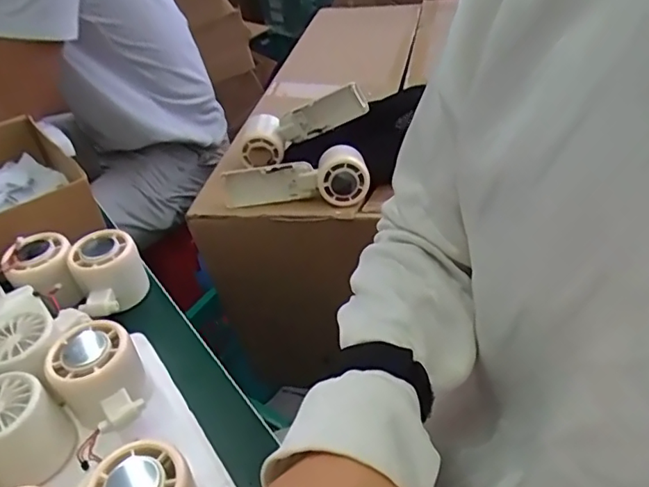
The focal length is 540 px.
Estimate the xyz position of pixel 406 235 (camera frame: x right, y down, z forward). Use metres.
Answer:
(0.060, -0.006, 0.394)

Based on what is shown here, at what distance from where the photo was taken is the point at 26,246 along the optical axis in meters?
0.466

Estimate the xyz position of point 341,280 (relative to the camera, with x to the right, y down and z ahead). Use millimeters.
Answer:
(22, 48, 705)

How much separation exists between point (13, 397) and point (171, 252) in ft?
3.487

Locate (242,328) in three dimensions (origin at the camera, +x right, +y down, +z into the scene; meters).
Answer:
(-0.130, 0.134, 0.852)

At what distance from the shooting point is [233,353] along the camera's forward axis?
111.9cm

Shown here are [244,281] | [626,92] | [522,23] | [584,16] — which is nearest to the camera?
[626,92]

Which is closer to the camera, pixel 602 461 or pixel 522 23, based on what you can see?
pixel 602 461

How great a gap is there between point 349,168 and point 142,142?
0.518m

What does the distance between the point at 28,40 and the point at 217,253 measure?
1.203 feet

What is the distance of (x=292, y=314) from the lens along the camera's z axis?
760 mm

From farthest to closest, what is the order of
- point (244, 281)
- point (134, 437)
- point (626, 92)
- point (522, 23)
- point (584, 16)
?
1. point (244, 281)
2. point (134, 437)
3. point (522, 23)
4. point (584, 16)
5. point (626, 92)

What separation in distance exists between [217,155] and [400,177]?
2.352 feet

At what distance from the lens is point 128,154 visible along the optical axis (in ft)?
3.290

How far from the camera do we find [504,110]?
264mm

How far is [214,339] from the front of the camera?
3.653 ft

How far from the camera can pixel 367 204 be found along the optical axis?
23.96 inches

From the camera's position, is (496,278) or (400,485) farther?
(496,278)

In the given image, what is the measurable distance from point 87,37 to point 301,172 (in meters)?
0.422

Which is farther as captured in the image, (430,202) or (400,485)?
(430,202)

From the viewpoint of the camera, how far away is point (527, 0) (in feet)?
0.796

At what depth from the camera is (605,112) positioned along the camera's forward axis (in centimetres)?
21.2

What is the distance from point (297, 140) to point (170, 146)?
393mm
